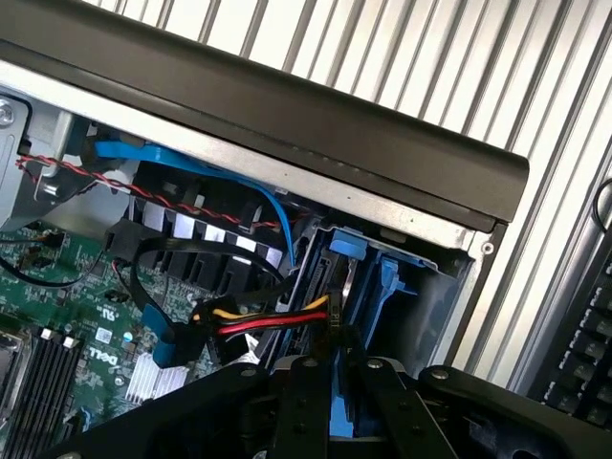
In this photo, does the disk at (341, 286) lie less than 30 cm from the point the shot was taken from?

yes

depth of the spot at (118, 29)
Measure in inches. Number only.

6.4

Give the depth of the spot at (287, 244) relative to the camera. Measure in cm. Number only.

23.2

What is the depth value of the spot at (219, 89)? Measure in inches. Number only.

6.3

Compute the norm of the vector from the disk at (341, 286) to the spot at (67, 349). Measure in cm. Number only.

27.9

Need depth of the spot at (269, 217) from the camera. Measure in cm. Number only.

22.9

